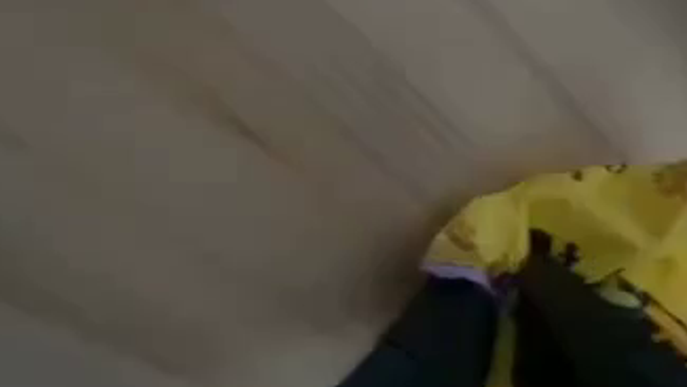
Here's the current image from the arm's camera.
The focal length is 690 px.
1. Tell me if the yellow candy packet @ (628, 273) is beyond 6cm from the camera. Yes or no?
yes
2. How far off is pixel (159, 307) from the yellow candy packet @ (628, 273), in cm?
6.8cm
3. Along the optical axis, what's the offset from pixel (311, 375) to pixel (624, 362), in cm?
-4.0cm
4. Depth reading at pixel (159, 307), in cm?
9.6cm
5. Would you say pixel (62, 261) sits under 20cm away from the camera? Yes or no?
yes
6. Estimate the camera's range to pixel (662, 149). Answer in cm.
11.9cm
